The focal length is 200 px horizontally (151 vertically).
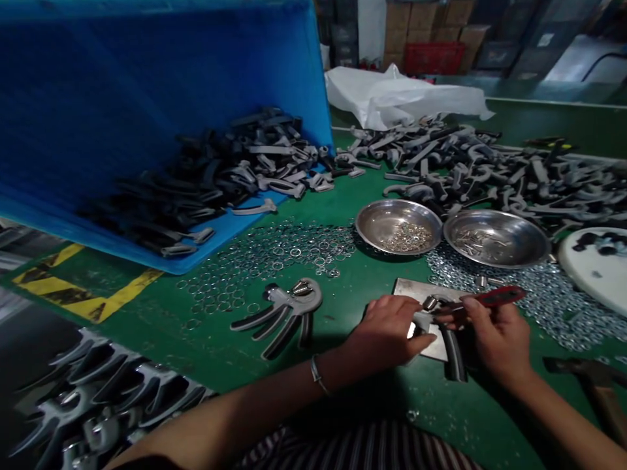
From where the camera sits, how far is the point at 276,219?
0.550m

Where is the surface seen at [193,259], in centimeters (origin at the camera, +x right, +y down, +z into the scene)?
(-24.6, 7.1, 48.8)

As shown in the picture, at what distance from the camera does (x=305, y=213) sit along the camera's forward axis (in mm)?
550

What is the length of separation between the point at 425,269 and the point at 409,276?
40mm

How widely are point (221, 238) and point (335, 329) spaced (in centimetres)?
36.9

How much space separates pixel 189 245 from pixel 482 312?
55.7 centimetres

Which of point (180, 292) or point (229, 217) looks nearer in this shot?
point (180, 292)

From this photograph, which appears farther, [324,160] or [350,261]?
[324,160]

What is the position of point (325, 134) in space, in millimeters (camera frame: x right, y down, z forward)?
(38, -380, 603)

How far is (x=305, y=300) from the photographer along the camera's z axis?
0.361 m

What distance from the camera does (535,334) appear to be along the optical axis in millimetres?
256

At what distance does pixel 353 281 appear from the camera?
38.7 centimetres

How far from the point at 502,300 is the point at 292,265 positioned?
36.3 centimetres

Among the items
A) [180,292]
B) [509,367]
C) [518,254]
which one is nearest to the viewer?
[509,367]

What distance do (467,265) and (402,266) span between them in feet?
0.427

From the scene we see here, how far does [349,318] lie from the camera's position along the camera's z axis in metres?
0.344

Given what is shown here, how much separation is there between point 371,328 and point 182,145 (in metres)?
0.615

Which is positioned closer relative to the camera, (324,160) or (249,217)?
(249,217)

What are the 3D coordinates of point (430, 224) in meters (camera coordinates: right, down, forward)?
(0.261, -0.032, 0.416)

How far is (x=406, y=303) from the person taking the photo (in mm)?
280

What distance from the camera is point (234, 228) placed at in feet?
1.787

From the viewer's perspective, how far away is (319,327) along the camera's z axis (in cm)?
34.7

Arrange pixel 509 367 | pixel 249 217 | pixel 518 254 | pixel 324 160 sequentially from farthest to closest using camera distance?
pixel 324 160 > pixel 249 217 > pixel 518 254 > pixel 509 367
